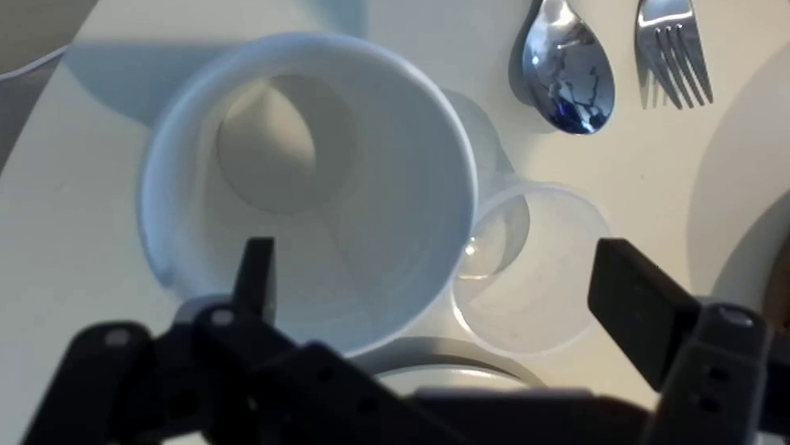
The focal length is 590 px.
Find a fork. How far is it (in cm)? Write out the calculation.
Location: (672, 16)
Edge pixels: (638, 12), (692, 4)
Apparent size = sqrt((692 - 638)^2 + (12 - 4)^2) = 55 px
Physical size: about 2.4 cm
Depth = focal length * physical size / apparent size = 590 * 2.4 / 55 = 25.7 cm
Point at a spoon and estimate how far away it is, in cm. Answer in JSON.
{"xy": [569, 68], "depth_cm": 25.3}
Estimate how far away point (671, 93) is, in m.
0.272
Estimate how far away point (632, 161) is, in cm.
28.9
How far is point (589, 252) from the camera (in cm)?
29.8
